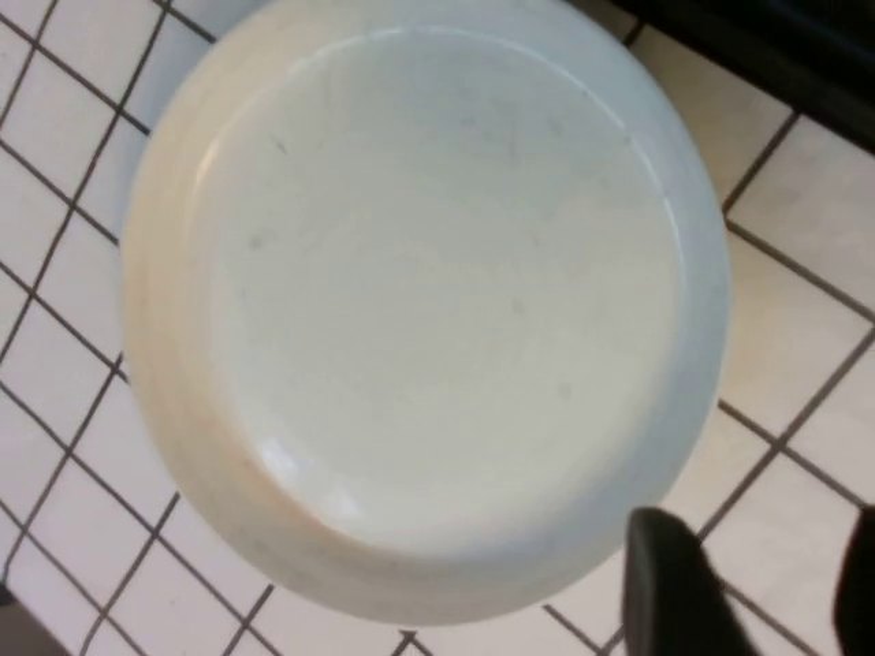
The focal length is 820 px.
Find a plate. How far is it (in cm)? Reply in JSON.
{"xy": [427, 279], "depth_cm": 28.9}
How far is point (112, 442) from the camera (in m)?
0.382
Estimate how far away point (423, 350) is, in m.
0.292
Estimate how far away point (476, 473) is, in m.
0.290
